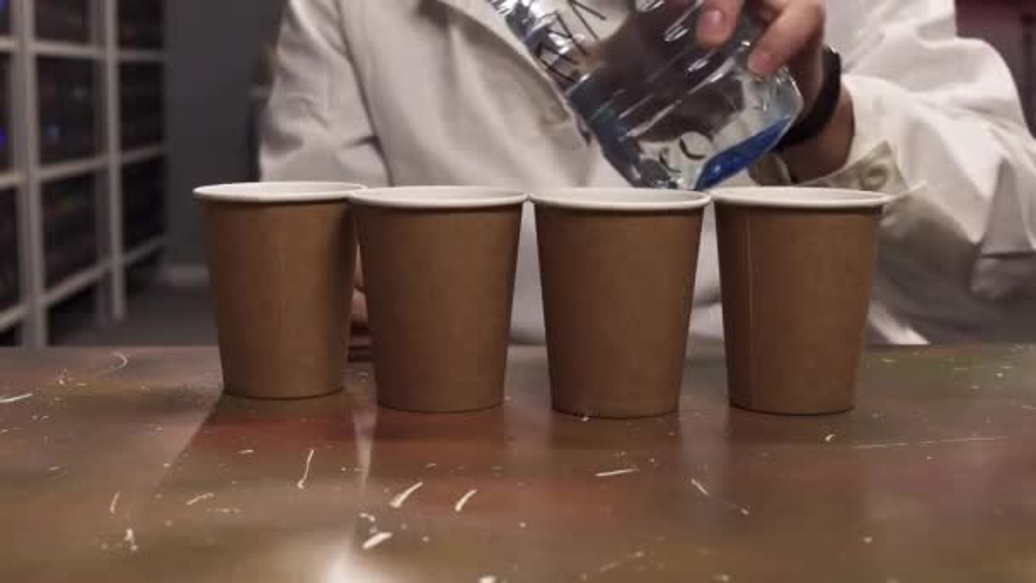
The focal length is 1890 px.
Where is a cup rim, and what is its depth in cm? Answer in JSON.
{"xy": [801, 198], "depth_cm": 84.1}
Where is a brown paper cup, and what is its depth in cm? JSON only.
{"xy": [617, 297], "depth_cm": 80.7}
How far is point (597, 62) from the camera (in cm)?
93.9
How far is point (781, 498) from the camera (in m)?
0.701
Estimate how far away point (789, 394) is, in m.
0.824
